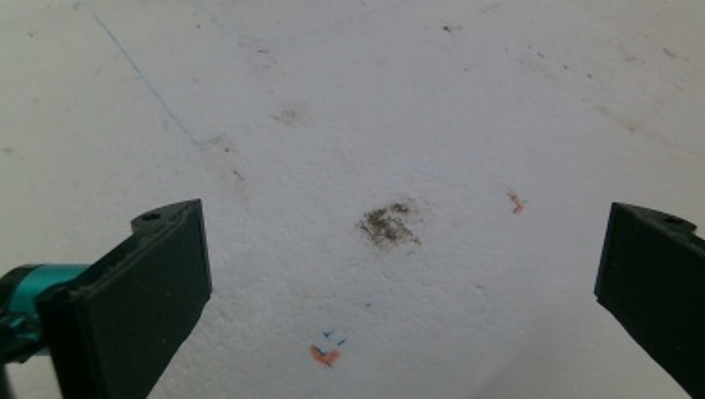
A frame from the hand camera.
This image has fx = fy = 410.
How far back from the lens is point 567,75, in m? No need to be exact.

approx. 0.23 m

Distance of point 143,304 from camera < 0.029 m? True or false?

false

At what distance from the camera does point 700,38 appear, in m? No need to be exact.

approx. 0.27 m

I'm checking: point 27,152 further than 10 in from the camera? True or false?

false

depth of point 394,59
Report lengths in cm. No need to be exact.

approx. 23 cm

